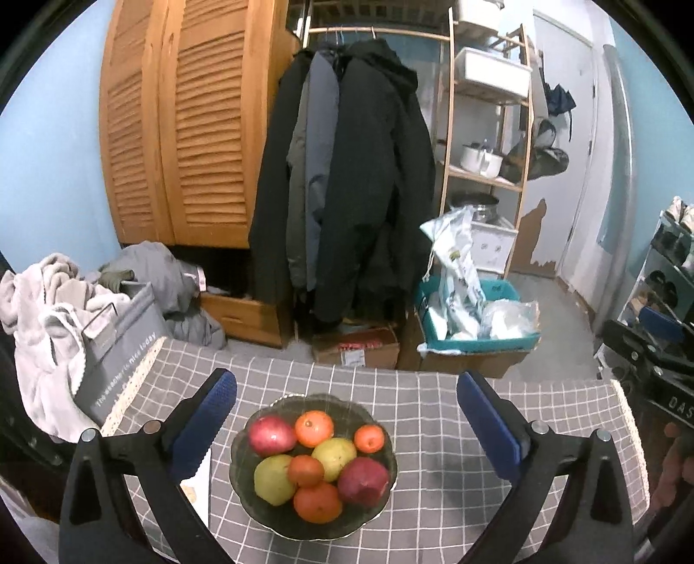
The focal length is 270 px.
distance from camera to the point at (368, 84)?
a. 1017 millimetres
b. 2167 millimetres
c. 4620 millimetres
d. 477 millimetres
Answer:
d.
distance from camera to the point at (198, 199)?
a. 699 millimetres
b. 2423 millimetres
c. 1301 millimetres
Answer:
a.
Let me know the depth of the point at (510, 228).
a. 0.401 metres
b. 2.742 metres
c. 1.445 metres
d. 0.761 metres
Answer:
d.
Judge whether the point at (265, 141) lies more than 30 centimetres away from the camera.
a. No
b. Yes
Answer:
b.
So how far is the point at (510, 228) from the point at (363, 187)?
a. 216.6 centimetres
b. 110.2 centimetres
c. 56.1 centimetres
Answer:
c.
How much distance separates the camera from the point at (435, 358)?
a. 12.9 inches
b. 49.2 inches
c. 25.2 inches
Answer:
c.
